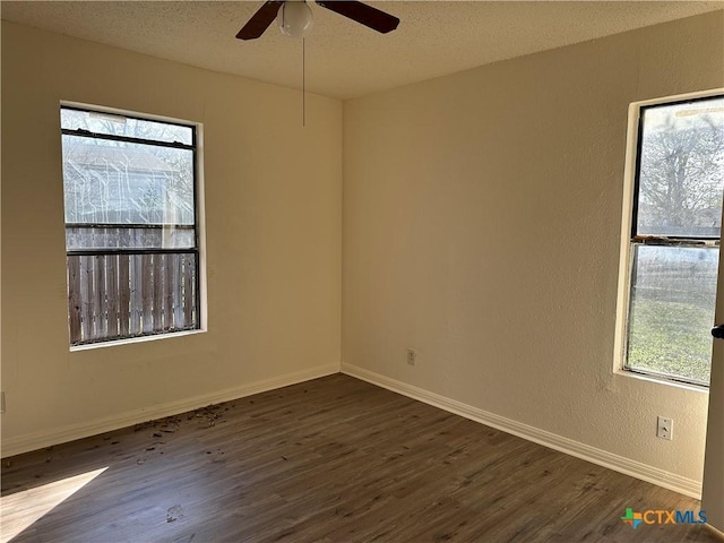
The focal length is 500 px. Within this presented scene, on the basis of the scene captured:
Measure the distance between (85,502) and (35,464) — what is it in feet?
2.11

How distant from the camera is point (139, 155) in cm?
348

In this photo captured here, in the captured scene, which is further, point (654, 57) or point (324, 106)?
point (324, 106)

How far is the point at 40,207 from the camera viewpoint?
301cm

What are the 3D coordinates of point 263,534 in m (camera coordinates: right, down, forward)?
(-0.45, 1.19, 2.24)

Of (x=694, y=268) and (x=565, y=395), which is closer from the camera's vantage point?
(x=694, y=268)

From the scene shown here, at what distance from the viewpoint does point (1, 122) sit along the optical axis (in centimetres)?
285

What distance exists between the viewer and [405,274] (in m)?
4.10

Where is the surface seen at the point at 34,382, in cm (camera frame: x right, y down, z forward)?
(-201, 68, 305)

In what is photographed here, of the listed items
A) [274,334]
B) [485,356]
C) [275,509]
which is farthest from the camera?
[274,334]

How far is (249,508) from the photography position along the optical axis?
2.45m

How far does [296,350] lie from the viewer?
14.5ft

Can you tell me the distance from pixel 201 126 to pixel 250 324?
62.3 inches

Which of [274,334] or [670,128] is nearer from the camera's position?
[670,128]

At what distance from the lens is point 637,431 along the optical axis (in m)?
2.82

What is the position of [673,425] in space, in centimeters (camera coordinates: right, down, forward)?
(169, 84, 269)

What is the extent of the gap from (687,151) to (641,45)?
24.9 inches

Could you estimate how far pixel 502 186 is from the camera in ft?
11.1

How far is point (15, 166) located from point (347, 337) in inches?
114

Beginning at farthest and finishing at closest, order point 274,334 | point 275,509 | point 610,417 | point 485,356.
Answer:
point 274,334 → point 485,356 → point 610,417 → point 275,509

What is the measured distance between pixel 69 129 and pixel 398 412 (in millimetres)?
2958

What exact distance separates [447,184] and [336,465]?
83.2 inches

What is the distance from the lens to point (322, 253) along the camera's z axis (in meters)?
4.55
